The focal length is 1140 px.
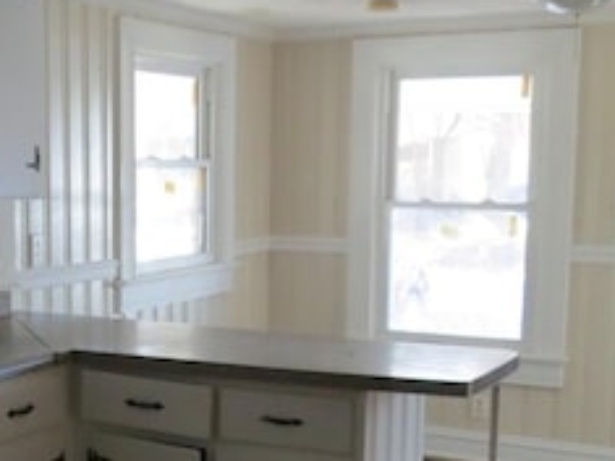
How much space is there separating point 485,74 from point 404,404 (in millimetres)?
2956

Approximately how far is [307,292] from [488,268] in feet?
3.17

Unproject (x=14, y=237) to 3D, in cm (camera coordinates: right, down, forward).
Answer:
(-105, 2, 402)

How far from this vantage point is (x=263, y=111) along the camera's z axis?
20.4 feet

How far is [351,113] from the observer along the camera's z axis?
20.2ft

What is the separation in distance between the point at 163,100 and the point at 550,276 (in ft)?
6.82

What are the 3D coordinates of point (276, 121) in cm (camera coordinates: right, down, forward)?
(-18, -58, 634)

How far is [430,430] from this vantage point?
20.0ft

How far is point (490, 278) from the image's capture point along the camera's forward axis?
6.02m

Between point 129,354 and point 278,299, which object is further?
point 278,299

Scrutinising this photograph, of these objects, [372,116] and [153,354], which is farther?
[372,116]

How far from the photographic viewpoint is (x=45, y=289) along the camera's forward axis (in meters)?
4.25

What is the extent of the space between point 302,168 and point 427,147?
2.20 ft

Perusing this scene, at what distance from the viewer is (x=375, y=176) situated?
20.2ft

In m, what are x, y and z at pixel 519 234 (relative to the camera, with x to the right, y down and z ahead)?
(1.03, 0.03, 5.94)

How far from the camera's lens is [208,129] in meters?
5.60

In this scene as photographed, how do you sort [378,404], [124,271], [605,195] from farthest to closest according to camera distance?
[605,195], [124,271], [378,404]

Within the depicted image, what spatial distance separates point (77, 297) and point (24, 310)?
0.37 metres

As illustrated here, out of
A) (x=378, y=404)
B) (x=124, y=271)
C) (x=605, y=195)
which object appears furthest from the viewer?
(x=605, y=195)

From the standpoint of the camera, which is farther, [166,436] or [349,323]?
[349,323]

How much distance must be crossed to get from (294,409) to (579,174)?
121 inches

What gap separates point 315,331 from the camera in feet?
20.7

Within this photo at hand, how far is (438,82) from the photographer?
6.06 metres
